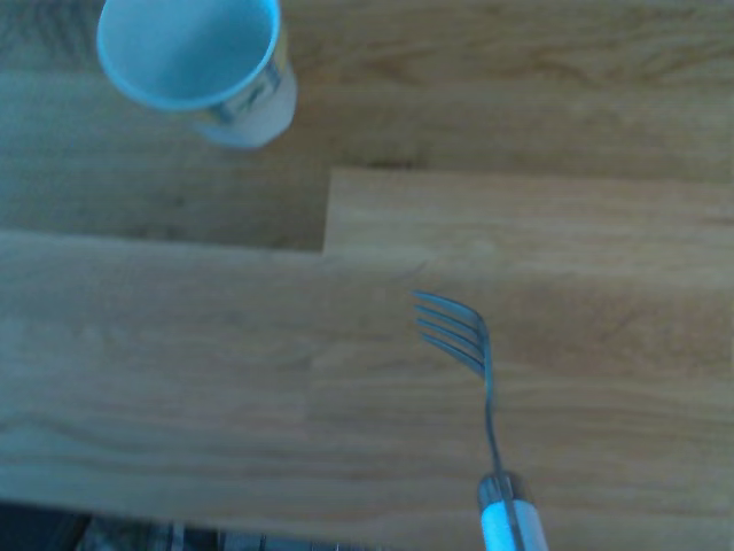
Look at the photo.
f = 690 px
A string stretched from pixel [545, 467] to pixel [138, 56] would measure 26.6 cm.
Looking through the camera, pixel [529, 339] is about 33.4 cm away.
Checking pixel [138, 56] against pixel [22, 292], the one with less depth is pixel [138, 56].
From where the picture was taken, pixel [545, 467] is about 32.1 cm away.
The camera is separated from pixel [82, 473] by 34.3 cm.
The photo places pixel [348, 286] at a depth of 34.9 cm.
